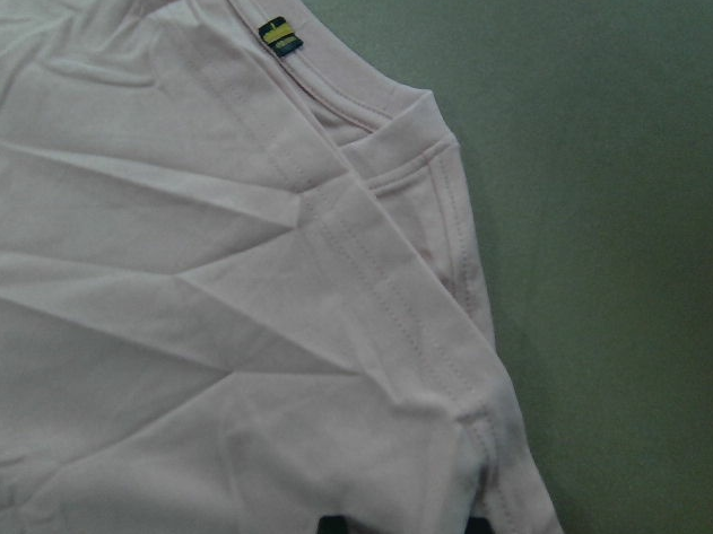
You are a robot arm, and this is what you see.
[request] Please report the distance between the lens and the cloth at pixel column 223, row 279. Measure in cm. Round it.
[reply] 18
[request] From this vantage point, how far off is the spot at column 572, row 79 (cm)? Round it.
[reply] 20
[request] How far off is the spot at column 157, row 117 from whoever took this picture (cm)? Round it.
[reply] 20
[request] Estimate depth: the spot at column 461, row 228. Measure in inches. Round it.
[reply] 7
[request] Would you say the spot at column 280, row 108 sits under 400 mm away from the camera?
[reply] yes
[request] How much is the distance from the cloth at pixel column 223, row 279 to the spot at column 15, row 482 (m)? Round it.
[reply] 0.09
